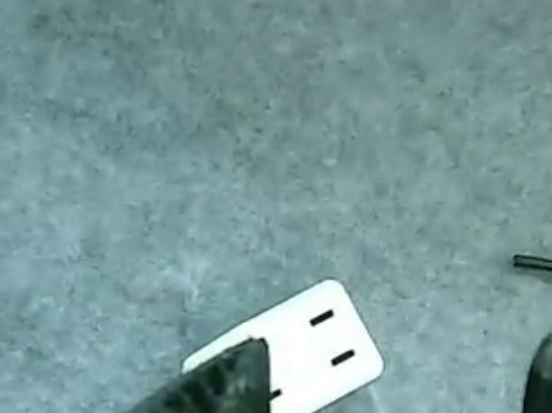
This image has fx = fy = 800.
Q: what is distance of pixel x=451, y=378 to the camera
Tell me briefly.
A: That's 24 centimetres.
Q: Let me know the depth of pixel x=364, y=162. Tell me briefly.
A: The camera is 26 centimetres from pixel x=364, y=162.
Q: How far is pixel x=155, y=311 from where the picture was taken? Tell me briefly.
A: 24 centimetres or so.
Q: Depth of pixel x=416, y=91 from the viewer? Tell me briefly.
A: Depth: 27 centimetres.
Q: What's the range from the camera to pixel x=359, y=178? Tell me briefly.
A: 26 centimetres, roughly.
Q: depth of pixel x=439, y=172
Tell me briefly.
A: That's 26 centimetres.
